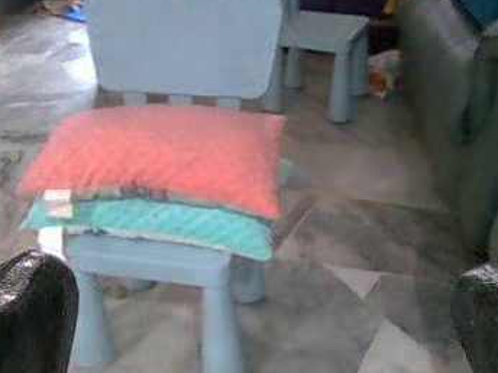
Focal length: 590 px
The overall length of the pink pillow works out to 16.3 inches.
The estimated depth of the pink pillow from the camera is 37.9 inches.
